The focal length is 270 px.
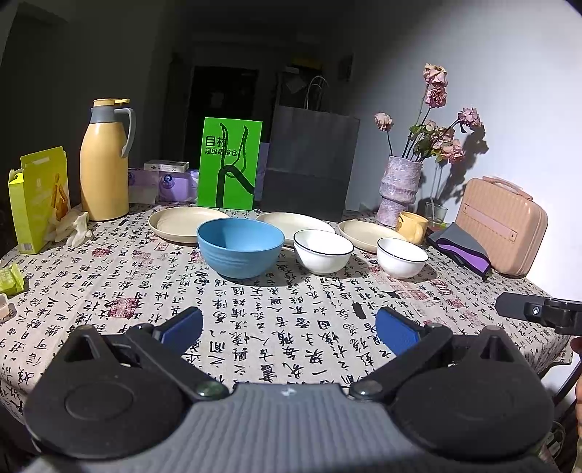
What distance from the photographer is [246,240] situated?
0.530 metres

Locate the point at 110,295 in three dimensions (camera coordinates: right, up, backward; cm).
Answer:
(-27.2, -8.1, -34.4)

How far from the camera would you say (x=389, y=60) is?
1519mm

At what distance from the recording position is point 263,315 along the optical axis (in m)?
0.381

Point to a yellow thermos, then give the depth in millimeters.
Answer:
(104, 160), 534 millimeters

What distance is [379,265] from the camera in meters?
0.588

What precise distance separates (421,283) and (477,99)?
0.909 metres

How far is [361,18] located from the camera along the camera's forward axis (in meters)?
1.876

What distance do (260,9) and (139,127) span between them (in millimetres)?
2458

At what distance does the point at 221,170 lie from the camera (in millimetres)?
780

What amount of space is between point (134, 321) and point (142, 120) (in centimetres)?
290.2

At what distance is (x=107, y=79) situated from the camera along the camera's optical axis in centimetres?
208.0

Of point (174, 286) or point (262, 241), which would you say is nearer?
point (174, 286)

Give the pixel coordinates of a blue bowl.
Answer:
(240, 247)

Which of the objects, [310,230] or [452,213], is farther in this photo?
[452,213]

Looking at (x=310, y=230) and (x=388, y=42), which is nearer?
(x=310, y=230)

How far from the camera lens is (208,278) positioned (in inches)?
17.51

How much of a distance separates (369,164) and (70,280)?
1914mm

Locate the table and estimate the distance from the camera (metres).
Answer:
[291,302], 0.422 metres

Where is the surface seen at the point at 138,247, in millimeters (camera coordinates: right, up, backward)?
(-307, -12, -493)
